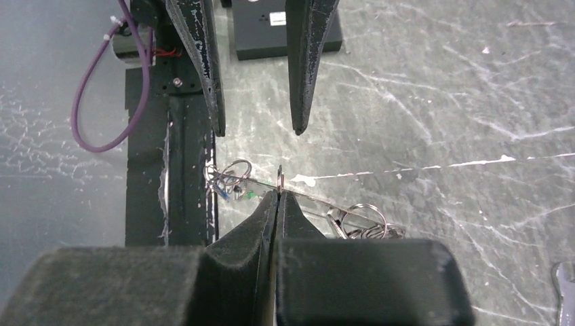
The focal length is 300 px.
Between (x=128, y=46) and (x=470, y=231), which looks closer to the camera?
(x=470, y=231)

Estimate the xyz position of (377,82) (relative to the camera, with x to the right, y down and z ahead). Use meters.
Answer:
(0.129, -0.121, 0.448)

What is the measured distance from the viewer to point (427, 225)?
400 millimetres

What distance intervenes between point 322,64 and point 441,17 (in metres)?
0.219

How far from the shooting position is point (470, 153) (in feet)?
1.397

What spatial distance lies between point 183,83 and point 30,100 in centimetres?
22.3

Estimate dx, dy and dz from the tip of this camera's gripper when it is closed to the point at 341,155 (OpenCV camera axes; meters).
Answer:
(0.075, -0.027, 0.270)

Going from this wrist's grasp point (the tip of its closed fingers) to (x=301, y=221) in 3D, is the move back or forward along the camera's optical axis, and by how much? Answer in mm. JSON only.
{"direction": "back", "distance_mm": 49}

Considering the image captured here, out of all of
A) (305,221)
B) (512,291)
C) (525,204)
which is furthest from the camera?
(525,204)

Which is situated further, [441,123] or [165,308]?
[441,123]

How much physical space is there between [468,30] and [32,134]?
0.679 metres

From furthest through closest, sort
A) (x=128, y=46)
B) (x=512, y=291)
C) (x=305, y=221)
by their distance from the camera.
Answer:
(x=128, y=46) > (x=512, y=291) > (x=305, y=221)

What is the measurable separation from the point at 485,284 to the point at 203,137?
0.431 m

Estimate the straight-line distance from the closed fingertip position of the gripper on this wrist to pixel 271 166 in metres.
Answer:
0.265

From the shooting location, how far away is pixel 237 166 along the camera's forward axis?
16.20 inches

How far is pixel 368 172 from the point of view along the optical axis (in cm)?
41.4

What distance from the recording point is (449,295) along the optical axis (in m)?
0.030

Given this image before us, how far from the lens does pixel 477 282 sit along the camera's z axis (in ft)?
1.260

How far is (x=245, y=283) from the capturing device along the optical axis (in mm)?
48

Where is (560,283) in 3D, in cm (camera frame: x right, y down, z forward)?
(35.1, 15.9, 38.2)

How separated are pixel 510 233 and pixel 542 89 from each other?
235 millimetres

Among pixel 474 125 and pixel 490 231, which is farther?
pixel 474 125

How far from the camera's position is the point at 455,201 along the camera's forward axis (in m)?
0.409

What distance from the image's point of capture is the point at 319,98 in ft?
1.439

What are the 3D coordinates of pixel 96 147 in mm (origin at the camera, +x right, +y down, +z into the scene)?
(-251, -19, 374)

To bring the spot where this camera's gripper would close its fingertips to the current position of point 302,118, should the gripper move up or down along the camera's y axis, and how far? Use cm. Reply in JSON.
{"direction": "up", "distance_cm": 4.0}

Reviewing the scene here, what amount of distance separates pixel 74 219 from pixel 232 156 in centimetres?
22.2
